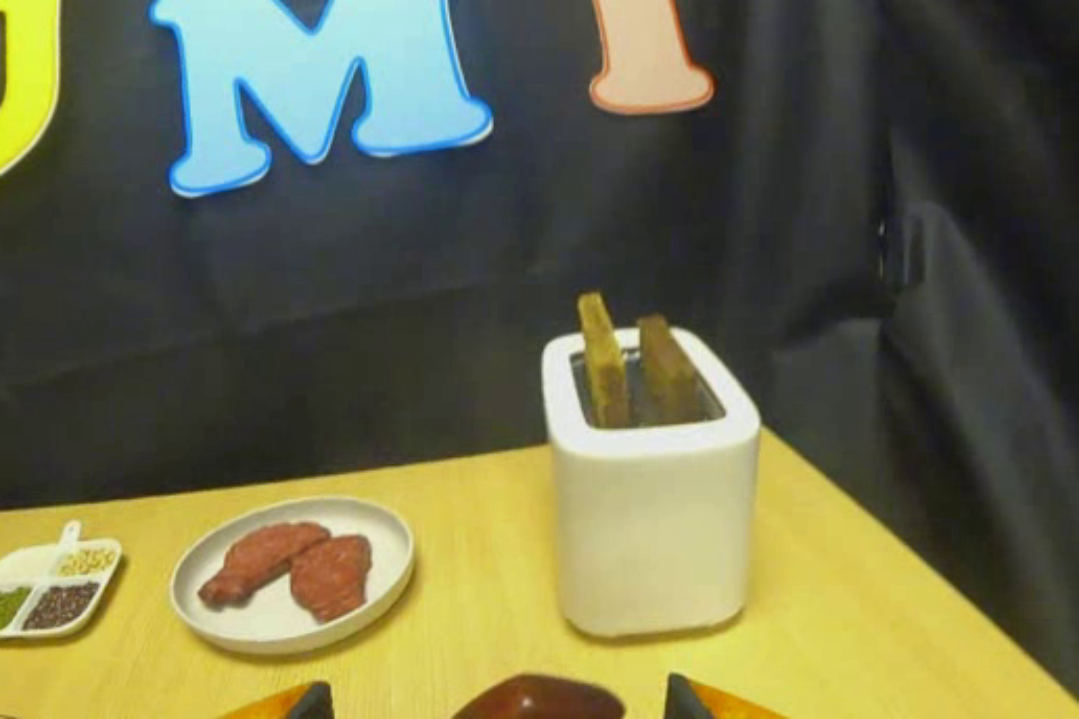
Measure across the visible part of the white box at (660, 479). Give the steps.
Actual size ≈ 11.0 cm
Opposite edges: (554, 488), (756, 472)
Size in the image = √((756 − 554)² + (488 − 472)²) = 203 px
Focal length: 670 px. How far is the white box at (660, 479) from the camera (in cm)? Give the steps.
Distance from the camera = focal length × actual size ÷ size in the image = 670 × 11.0 ÷ 203 = 36.3 cm
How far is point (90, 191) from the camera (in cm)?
59.2
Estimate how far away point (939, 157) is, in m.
0.688
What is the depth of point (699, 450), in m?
0.328
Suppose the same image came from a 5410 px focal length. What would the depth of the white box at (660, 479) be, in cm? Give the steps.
Distance from the camera = focal length × actual size ÷ size in the image = 5410 × 11.0 ÷ 203 = 293.2 cm
